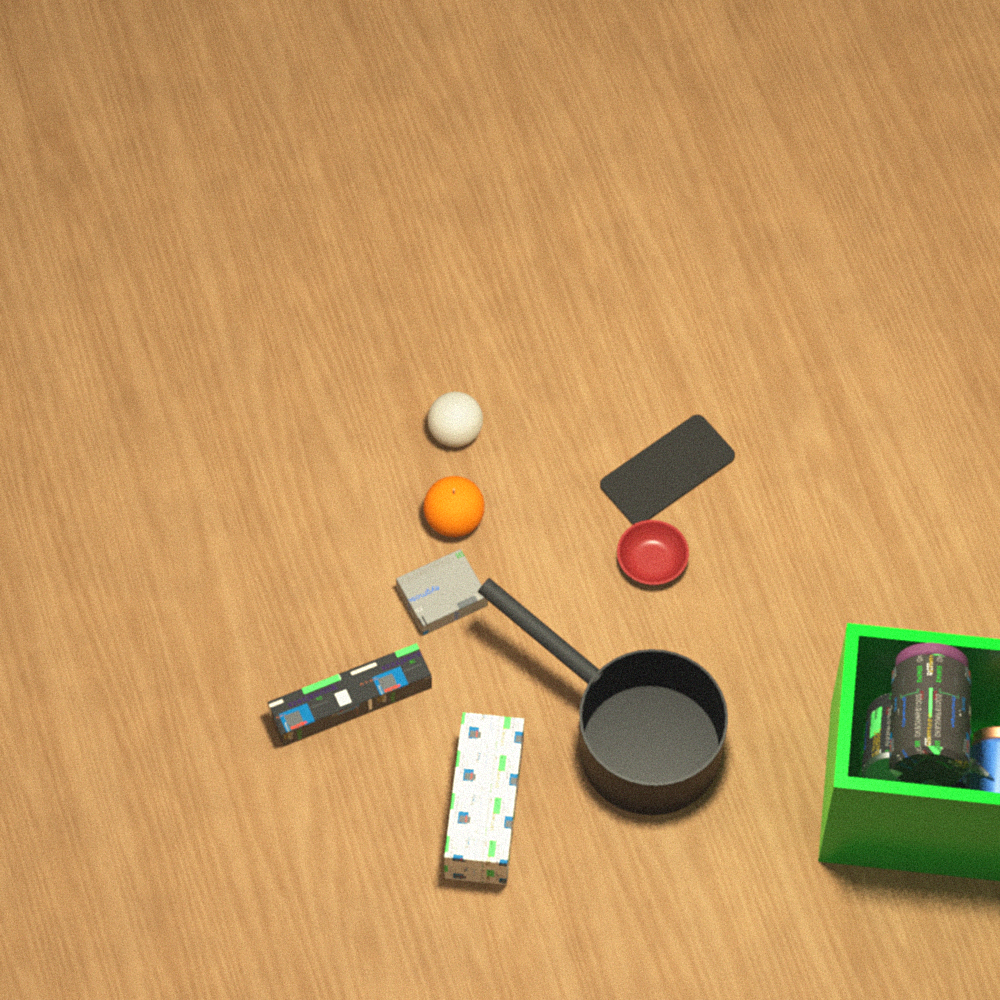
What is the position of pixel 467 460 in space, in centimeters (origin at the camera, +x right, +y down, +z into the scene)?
(-3.9, -4.8, 457.4)

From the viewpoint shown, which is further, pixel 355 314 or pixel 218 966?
pixel 355 314

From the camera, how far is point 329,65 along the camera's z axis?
483.4 centimetres

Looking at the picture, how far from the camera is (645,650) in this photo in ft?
14.288

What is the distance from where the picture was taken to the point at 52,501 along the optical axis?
4.547 meters

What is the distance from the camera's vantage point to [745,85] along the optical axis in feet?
15.824

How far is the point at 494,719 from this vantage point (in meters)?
4.345

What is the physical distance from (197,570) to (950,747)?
94.8 centimetres

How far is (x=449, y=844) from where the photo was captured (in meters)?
4.275

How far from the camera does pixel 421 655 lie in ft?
14.480

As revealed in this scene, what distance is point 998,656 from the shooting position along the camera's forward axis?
4234mm

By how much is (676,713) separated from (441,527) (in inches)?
14.05

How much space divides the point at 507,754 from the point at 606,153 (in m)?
0.865

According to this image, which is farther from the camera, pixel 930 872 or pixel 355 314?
pixel 355 314

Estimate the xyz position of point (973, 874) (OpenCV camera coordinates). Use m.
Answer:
(0.540, 0.427, 4.319)

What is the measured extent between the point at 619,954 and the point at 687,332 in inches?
32.14

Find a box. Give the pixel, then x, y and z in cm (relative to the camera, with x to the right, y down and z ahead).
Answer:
(441, 592), at (-6.9, 10.9, 446.3)
